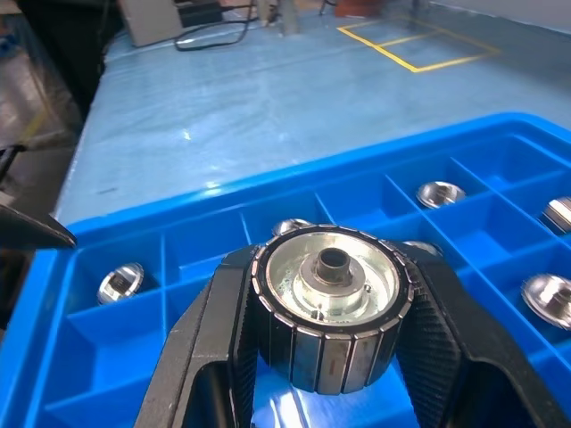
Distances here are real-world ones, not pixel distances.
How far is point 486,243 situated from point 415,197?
2.26 inches

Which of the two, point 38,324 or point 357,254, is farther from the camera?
point 38,324

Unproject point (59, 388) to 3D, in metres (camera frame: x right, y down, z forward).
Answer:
(-0.100, 0.081, 0.159)

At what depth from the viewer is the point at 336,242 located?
9.0 cm

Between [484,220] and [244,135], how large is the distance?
0.265 m

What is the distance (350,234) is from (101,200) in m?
0.320

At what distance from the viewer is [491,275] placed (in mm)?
188

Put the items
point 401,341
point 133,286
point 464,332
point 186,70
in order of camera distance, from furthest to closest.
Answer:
point 186,70 > point 133,286 > point 401,341 > point 464,332

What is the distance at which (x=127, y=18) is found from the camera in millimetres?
708

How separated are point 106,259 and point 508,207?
25.1 centimetres

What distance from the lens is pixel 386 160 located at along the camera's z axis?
0.791ft

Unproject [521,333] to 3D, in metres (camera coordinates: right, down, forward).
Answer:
(0.109, 0.054, 0.155)

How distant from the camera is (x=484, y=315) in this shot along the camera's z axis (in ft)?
0.214

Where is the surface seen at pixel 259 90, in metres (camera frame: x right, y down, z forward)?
(-0.028, -0.174, 0.498)

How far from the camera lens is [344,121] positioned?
0.401 meters

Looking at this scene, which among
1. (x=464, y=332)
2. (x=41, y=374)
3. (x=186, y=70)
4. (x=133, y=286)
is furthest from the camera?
(x=186, y=70)

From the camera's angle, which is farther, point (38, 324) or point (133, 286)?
point (133, 286)

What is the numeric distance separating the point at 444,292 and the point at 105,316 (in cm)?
17.9

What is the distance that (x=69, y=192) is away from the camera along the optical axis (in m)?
0.364

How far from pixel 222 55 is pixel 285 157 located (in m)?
0.383

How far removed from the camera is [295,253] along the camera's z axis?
0.086 meters

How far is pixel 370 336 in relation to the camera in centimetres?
6.7

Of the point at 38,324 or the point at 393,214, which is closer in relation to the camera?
the point at 38,324
